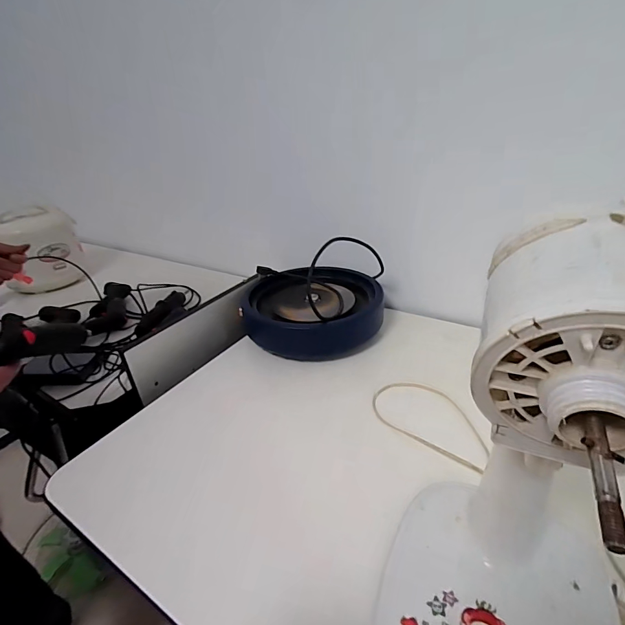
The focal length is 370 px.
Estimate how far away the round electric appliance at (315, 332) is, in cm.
81.4
